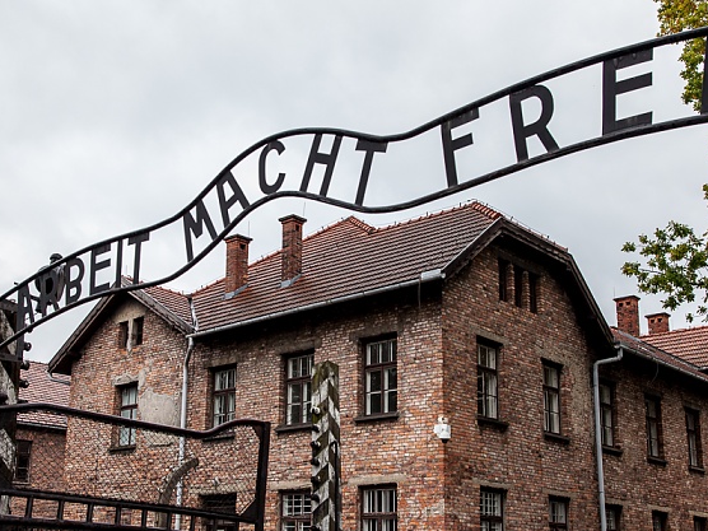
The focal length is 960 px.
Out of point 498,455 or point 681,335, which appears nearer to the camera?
point 498,455

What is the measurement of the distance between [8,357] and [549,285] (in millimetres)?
15052

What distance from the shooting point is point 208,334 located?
69.5 feet

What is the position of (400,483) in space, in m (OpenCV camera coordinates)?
(0.83, 3.90, 17.25)

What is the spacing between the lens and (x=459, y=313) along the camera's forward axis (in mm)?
18027

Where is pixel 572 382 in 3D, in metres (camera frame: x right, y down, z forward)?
(4.72, 2.53, 20.89)

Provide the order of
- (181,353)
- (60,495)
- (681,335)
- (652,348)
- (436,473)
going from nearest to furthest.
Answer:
1. (60,495)
2. (436,473)
3. (181,353)
4. (652,348)
5. (681,335)

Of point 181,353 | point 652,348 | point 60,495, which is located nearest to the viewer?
point 60,495

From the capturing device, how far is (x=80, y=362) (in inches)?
975

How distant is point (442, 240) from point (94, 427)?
34.2 ft

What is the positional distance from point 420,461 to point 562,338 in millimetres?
5501

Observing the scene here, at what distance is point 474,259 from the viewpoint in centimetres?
1880

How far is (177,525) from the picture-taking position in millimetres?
20289

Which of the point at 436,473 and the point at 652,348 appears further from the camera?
the point at 652,348

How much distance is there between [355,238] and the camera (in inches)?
889

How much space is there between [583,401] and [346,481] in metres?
6.06

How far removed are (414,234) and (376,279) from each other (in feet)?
7.13

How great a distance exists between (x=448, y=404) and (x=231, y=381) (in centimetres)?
591

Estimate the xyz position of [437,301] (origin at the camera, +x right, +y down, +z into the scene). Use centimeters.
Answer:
(153, 66, 1775)

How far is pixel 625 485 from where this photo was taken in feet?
72.3

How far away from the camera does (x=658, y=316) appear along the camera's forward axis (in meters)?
36.6

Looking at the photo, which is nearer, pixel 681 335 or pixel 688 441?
pixel 688 441

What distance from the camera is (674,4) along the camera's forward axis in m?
16.9
